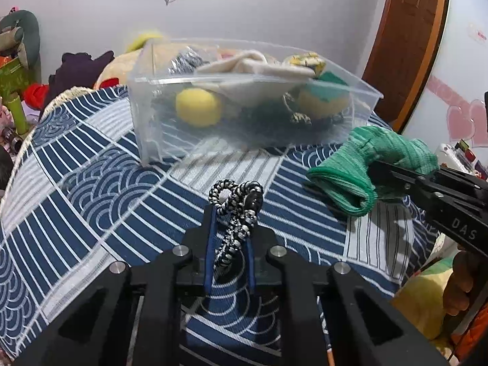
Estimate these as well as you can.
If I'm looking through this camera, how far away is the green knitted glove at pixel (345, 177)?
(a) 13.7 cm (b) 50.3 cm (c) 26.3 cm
a
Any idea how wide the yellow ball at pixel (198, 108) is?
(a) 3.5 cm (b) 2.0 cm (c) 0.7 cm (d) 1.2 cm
a
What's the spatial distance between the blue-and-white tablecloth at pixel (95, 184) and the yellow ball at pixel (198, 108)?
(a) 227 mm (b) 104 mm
b
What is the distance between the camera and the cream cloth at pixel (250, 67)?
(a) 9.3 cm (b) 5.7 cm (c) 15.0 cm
c
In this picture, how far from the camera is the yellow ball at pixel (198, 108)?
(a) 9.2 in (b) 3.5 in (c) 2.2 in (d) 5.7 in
d
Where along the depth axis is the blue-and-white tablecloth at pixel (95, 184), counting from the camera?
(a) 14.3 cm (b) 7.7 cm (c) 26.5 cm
a
